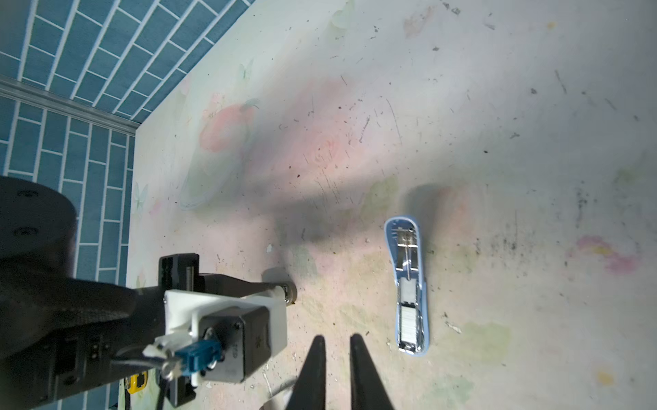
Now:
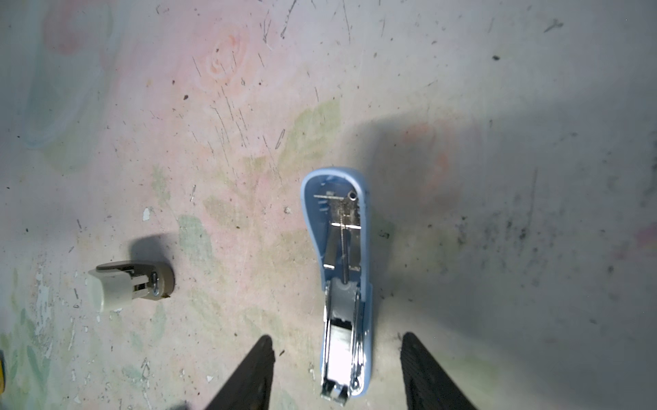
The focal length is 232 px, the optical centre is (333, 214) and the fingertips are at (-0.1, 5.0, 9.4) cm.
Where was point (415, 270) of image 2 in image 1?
[452, 271]
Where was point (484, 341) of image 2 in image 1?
[499, 312]
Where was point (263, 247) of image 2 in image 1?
[352, 264]
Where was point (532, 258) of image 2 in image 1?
[521, 259]
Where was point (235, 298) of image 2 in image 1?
[333, 299]
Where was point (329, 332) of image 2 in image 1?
[400, 311]
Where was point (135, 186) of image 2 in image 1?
[262, 230]
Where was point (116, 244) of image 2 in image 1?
[246, 269]
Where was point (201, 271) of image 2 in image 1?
[308, 282]
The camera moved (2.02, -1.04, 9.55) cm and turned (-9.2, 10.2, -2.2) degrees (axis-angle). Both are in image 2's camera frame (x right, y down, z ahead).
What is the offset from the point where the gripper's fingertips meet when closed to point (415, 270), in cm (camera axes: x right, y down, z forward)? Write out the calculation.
Match in image 1: (452, 271)
Lens distortion: small
With the camera's turn undone = (452, 271) rotated by (9.2, -10.2, 2.2) degrees = (400, 233)
Shift in y = 233 - 270 = -37 px
Pixels from centre = 233 - 214 = 19 px
Depth = (focal length * move down - pixels from centre * move ahead) / shift = (232 * (-1.04) - 19 * 9.55) / (-37) = (-241.28 - 181.45) / (-37) = -422.73 / (-37) = 11.4 cm
Right of the camera ~ 4.0 cm
Down from the camera ~ 2.6 cm
From the fingertips = (right, down, depth) - fingertips = (4.0, 2.6, 11.4) - (-0.1, 5.0, 9.4) = (4.1, -2.4, 2.0) cm
If I closed now, would that point be between the fingertips? no
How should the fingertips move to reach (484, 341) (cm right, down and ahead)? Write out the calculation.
Match in image 1: (499, 312)
Lens distortion: small
With the camera's turn undone = (499, 312) rotated by (9.2, -10.2, 2.2) degrees = (434, 268)
Shift in y = 268 - 341 = -73 px
Pixels from centre = 268 - 214 = 54 px
Depth = (focal length * move down - pixels from centre * move ahead) / shift = (232 * (-1.04) - 54 * 9.55) / (-73) = (-241.28 - 515.7) / (-73) = -756.98 / (-73) = 10.4 cm
Right of the camera ~ 6.8 cm
Down from the camera ~ 5.3 cm
From the fingertips = (right, down, depth) - fingertips = (6.8, 5.3, 10.4) - (-0.1, 5.0, 9.4) = (6.9, 0.3, 1.0) cm
If I closed now, would that point be between the fingertips? no
